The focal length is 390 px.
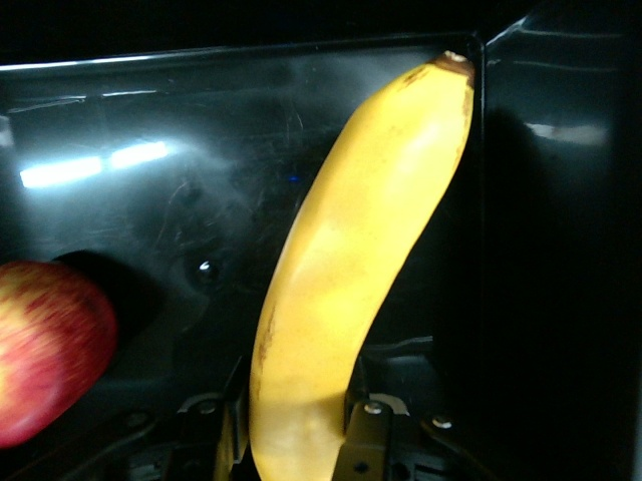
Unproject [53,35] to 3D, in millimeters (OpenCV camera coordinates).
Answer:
(-113, -87, 160)

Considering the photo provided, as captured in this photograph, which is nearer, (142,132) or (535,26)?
(535,26)

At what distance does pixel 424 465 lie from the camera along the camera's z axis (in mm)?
105

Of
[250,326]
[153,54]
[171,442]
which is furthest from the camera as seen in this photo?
[250,326]

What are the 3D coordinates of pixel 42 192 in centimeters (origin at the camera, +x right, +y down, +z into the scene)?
(-14.1, -2.6, 19.3)

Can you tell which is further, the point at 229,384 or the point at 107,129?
the point at 107,129

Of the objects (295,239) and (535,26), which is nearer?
(295,239)

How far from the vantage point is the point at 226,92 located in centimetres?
18.7

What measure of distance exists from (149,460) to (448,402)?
17.4cm

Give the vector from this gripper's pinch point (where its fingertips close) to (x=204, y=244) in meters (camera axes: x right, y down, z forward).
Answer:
(-0.052, -0.063, 0.038)

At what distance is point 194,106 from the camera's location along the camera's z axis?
18.8cm

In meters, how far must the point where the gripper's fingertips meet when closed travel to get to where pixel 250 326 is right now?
0.059

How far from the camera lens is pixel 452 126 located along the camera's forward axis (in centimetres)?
11.0

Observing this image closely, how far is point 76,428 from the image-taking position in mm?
220

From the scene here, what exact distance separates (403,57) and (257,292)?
0.139 m

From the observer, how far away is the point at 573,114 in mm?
139

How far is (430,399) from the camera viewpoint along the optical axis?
22.5 centimetres

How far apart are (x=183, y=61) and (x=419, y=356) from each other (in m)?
0.196

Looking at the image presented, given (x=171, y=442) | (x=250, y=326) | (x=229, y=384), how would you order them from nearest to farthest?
(x=171, y=442) → (x=229, y=384) → (x=250, y=326)

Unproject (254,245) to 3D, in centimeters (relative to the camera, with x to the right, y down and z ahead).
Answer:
(-3.7, 0.0, 20.3)

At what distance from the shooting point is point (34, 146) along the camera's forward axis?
0.620 ft

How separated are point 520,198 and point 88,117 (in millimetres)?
207

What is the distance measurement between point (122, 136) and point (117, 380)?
132 millimetres

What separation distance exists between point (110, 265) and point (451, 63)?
0.607 feet

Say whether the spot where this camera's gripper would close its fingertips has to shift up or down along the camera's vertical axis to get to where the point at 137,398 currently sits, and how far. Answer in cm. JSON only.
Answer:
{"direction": "down", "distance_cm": 2.5}

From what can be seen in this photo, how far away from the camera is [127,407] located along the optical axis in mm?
219

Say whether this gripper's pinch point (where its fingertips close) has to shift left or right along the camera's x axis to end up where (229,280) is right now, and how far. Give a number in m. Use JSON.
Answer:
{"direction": "left", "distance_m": 0.040}
